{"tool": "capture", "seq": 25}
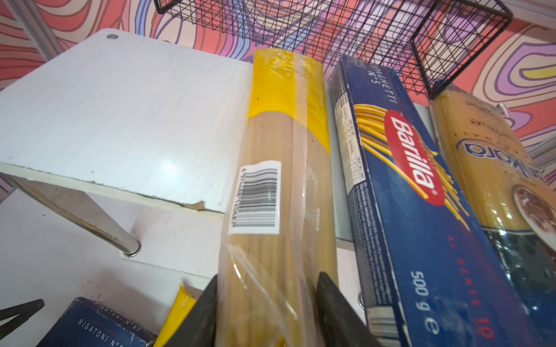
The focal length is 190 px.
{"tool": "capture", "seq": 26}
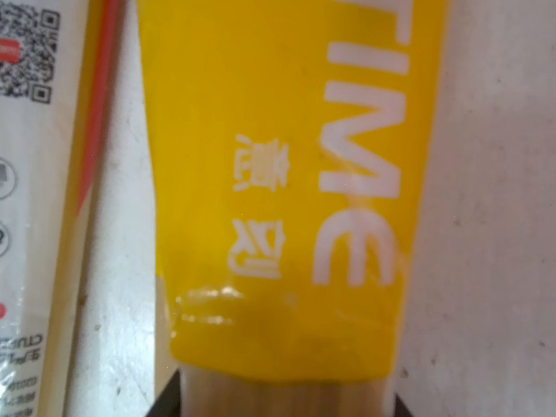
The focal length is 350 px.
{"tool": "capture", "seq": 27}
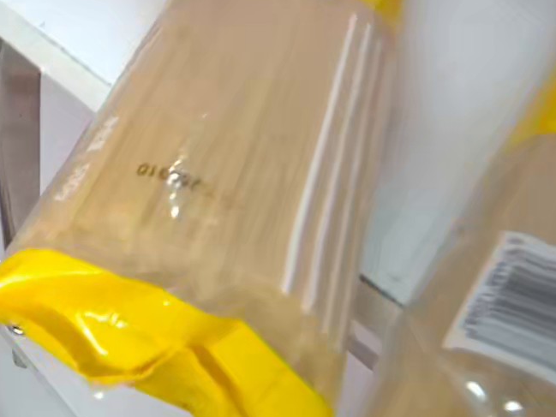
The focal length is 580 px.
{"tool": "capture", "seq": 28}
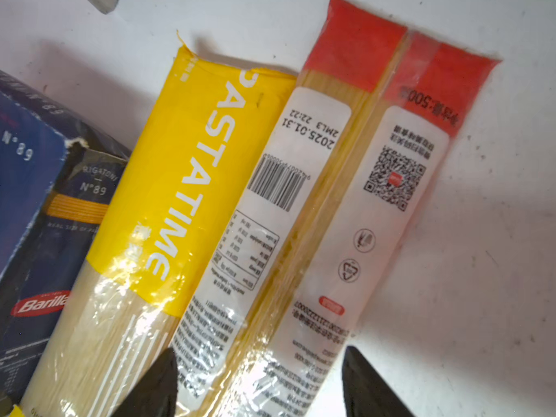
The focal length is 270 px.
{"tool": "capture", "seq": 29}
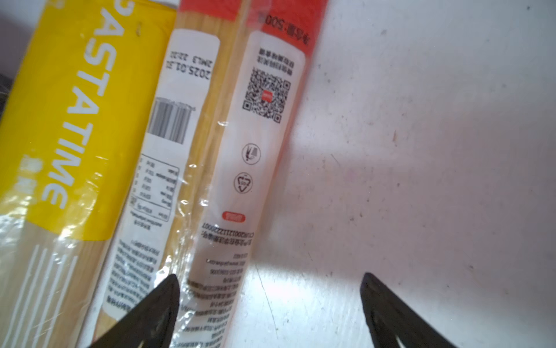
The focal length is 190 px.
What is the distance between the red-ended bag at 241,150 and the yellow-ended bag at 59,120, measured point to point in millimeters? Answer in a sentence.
The vector from the red-ended bag at 241,150 to the yellow-ended bag at 59,120 has a length of 107 millimeters.
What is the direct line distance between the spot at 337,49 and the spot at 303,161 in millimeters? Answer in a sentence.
The spot at 303,161 lies at a distance from the spot at 337,49 of about 69 millimeters.
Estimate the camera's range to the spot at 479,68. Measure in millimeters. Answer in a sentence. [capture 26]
The distance between the lens and the spot at 479,68 is 90 millimeters.
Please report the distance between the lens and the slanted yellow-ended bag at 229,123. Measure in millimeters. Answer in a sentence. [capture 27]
The range from the camera to the slanted yellow-ended bag at 229,123 is 159 millimeters.
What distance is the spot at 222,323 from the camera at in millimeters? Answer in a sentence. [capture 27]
The distance from the camera to the spot at 222,323 comes out to 125 millimeters.
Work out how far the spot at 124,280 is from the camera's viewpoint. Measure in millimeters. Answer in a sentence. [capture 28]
By my estimate, the spot at 124,280 is 157 millimeters from the camera.
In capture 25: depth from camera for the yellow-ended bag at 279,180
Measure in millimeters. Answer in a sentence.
The camera sees the yellow-ended bag at 279,180 at a depth of 111 millimeters.
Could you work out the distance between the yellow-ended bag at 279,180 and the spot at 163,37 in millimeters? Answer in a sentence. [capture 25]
The distance separating the yellow-ended bag at 279,180 and the spot at 163,37 is roughly 509 millimeters.
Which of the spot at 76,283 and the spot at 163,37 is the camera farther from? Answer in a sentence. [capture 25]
Depth comparison of the spot at 76,283 and the spot at 163,37: the farther is the spot at 163,37.
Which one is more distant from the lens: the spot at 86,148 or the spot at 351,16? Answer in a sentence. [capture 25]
Given the spot at 86,148 and the spot at 351,16, the farther one from the lens is the spot at 351,16.
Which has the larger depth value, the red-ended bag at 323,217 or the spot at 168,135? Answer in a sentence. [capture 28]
Measured from the camera, the farther of the red-ended bag at 323,217 and the spot at 168,135 is the spot at 168,135.
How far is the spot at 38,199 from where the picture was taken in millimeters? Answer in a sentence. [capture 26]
The spot at 38,199 has a depth from the camera of 92 millimeters.
